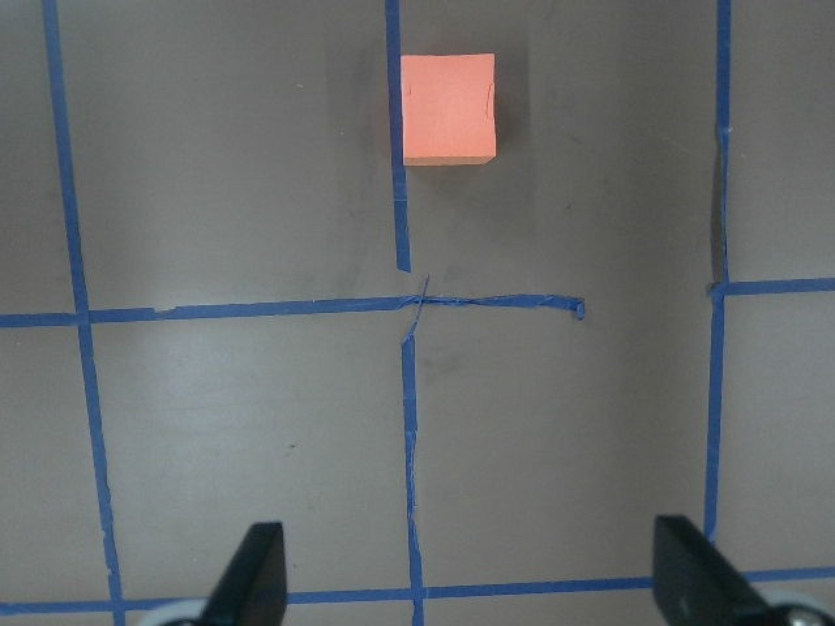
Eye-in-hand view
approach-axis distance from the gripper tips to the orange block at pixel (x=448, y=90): 24.9 cm
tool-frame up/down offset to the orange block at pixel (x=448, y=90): up 17.7 cm
